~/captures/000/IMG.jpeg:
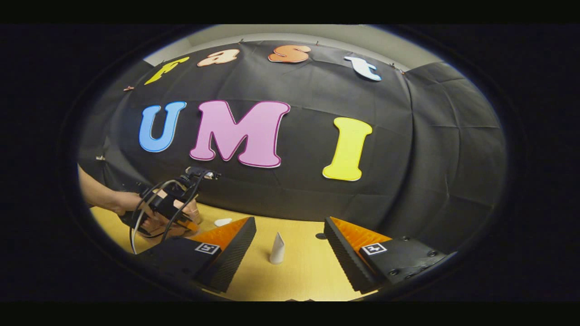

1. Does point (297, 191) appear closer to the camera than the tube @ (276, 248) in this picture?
no
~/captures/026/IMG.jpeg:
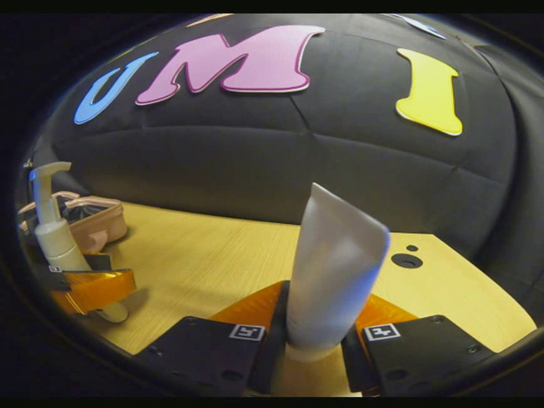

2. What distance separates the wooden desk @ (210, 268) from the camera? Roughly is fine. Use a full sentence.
In this image, the depth of the wooden desk @ (210, 268) is roughly 0.25 meters.
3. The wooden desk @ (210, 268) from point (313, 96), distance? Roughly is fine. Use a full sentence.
Point (313, 96) lies at a distance from the wooden desk @ (210, 268) of about 0.33 meters.
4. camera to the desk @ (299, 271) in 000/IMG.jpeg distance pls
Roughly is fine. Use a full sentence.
The scene depth at the desk @ (299, 271) in 000/IMG.jpeg is 0.31 meters.
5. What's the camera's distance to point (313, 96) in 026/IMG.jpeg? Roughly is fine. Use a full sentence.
The distance between the lens and point (313, 96) in 026/IMG.jpeg is 0.27 meters.
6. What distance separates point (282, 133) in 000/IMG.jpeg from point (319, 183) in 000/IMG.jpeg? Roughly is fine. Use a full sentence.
The 3D distance between point (282, 133) in 000/IMG.jpeg and point (319, 183) in 000/IMG.jpeg comes to 0.25 meters.
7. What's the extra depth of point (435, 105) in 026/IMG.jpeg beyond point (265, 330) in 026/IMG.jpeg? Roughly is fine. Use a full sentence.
Measured from the camera, point (435, 105) in 026/IMG.jpeg sits behind point (265, 330) in 026/IMG.jpeg by 0.16 meters.
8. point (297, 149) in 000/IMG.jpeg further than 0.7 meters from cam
no
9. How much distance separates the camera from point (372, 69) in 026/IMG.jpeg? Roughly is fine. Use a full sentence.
The depth of point (372, 69) in 026/IMG.jpeg is 0.23 meters.
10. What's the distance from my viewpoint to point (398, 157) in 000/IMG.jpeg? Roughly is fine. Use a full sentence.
Point (398, 157) in 000/IMG.jpeg has a depth from the camera of 0.53 meters.
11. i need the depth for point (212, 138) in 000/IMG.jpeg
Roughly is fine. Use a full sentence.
Point (212, 138) in 000/IMG.jpeg has a depth from the camera of 0.48 meters.
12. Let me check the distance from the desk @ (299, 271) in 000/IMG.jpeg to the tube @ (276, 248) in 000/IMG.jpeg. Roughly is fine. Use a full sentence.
A string stretched from the desk @ (299, 271) in 000/IMG.jpeg to the tube @ (276, 248) in 000/IMG.jpeg would measure 0.13 meters.
